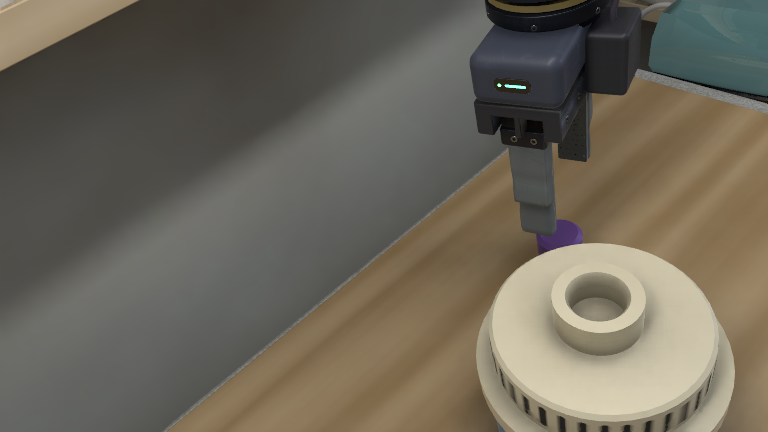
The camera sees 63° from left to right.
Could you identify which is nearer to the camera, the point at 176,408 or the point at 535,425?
the point at 535,425

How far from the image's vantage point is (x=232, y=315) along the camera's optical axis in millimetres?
583

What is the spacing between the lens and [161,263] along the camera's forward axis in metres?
0.510

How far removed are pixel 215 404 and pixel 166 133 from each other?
0.201 m

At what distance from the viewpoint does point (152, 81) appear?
1.461ft

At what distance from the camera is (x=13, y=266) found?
433mm

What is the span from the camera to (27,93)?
396 millimetres

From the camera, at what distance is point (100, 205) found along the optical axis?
0.457 meters

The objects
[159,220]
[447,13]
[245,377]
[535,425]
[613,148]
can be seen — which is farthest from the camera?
[447,13]

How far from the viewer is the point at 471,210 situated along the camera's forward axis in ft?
1.755

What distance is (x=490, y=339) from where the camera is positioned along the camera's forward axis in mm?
316

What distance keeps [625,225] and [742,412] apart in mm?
162

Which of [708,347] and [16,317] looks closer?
[708,347]

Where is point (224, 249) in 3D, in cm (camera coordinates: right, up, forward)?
(-13.8, -2.9, 54.7)

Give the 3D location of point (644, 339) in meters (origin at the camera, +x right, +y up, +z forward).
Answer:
(0.122, -0.058, 0.294)

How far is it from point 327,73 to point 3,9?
0.299 meters

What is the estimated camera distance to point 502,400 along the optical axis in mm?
316

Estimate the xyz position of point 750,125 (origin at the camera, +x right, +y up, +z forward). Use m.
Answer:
(0.310, 0.077, 0.533)

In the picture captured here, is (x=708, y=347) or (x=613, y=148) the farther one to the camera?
(x=613, y=148)

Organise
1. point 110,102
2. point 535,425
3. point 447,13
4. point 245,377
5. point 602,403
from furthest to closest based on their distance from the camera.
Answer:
1. point 447,13
2. point 245,377
3. point 110,102
4. point 535,425
5. point 602,403

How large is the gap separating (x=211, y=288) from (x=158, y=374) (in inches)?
3.49

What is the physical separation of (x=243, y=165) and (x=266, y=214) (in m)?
0.056

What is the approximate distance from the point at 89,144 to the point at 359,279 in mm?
221
